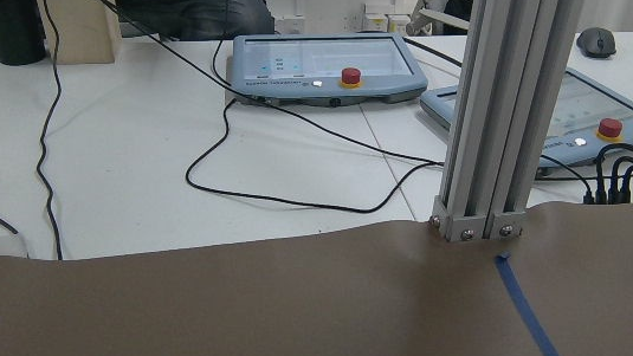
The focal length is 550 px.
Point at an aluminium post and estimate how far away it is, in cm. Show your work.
Position in the image: (498, 58)
Edges: (466, 43), (564, 69)
Span in pixels = sqrt((564 - 466)^2 + (69 - 43)^2) = 101 px
Physical span: about 6.7 cm
Distance from the camera = focal length * physical span / span in pixels = 550 * 6.7 / 101 = 36.5 cm
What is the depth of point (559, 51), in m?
0.352
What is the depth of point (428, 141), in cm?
75.5
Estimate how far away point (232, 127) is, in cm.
75.9
